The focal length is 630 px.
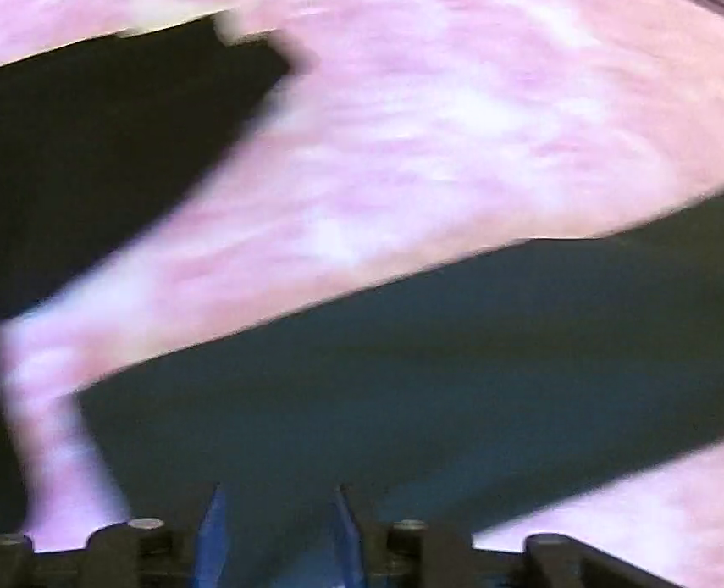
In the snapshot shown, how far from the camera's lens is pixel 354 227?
287 mm

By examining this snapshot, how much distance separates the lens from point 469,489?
235 millimetres

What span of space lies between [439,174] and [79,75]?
183mm

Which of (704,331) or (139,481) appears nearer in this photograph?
(139,481)

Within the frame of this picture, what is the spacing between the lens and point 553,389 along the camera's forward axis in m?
0.260

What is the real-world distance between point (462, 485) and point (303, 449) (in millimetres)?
64

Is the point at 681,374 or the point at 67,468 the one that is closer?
the point at 67,468

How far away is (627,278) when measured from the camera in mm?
298

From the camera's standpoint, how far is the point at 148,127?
27.1cm

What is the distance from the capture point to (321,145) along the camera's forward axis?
12.10 inches

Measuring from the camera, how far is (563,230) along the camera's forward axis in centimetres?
32.1

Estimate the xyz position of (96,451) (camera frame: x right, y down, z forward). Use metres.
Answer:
(-0.093, 0.054, 0.204)

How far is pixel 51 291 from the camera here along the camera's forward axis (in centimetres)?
22.8

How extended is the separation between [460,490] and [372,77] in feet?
0.744

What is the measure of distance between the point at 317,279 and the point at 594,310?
12.9cm

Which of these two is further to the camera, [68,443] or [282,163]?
[282,163]

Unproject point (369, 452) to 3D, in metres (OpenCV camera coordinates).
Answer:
(0.003, 0.058, 0.228)
